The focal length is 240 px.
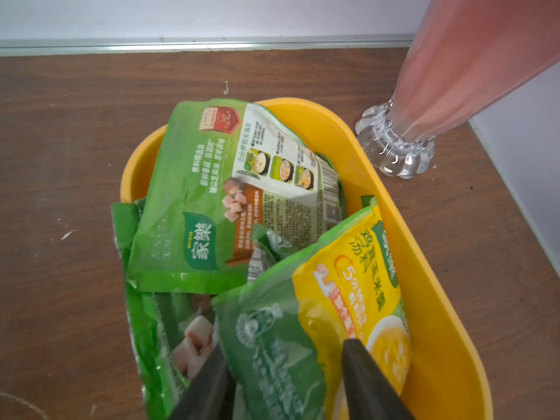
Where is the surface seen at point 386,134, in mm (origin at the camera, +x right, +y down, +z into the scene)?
(117, -77, 260)

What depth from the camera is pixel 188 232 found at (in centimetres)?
13.2

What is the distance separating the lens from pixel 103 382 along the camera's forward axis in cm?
15.9

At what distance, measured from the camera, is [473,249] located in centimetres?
25.6

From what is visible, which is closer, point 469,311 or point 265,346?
point 265,346

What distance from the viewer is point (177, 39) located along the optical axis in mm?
298

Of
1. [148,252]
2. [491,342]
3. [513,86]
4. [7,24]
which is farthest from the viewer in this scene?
[7,24]

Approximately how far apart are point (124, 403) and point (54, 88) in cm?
28.8

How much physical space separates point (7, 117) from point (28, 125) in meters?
0.021

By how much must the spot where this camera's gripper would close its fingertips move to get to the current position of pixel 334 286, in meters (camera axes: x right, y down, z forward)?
(0.023, -0.021, 0.004)

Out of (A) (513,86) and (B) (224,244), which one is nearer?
(B) (224,244)

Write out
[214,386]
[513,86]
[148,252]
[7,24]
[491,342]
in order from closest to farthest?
[214,386], [148,252], [513,86], [491,342], [7,24]

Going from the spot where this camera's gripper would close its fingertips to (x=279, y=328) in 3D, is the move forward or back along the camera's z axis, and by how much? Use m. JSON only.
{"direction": "back", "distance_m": 0.019}

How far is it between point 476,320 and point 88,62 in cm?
48.1

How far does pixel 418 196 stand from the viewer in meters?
0.271

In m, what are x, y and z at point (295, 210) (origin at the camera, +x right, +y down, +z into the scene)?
(0.011, 0.000, 0.161)

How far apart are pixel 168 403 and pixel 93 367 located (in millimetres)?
103

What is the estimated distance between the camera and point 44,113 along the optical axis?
0.231m

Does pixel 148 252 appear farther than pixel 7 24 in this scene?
No

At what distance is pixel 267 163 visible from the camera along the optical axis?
157mm

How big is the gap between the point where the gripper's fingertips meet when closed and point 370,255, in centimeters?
6.4

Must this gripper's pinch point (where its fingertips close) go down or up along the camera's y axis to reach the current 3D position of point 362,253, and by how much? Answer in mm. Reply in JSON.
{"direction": "up", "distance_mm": 30}

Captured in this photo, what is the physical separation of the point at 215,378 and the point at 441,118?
247mm

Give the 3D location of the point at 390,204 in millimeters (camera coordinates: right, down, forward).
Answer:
(80, -4, 171)

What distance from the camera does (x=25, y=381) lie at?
153 mm

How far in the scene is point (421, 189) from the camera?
0.901 feet

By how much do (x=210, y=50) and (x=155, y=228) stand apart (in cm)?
27.0
